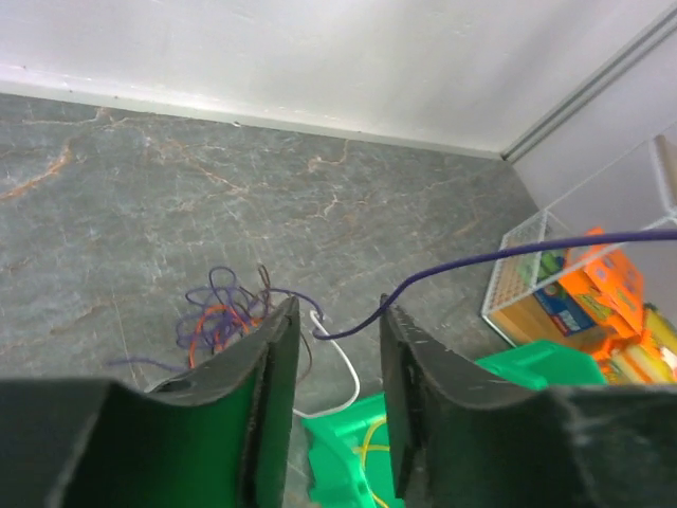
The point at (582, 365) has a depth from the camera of 19.3 inches.
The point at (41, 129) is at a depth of 14.4 inches.
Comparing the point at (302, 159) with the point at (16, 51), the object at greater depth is the point at (302, 159).
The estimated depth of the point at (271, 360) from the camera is 3.7 inches.
